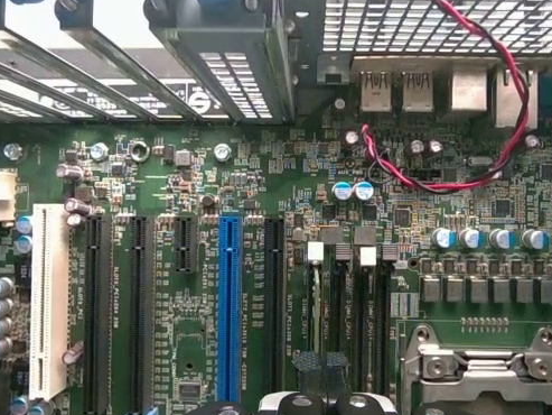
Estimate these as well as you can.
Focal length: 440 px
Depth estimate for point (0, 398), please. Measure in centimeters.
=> I'd say 20.4 cm.
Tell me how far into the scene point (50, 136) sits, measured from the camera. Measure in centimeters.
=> The camera is 21.4 cm from point (50, 136).
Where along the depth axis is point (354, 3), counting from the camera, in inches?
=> Its depth is about 5.0 in.
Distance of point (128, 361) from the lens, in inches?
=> I'd say 8.3 in.
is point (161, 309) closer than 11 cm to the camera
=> nope
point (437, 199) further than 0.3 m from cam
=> nope
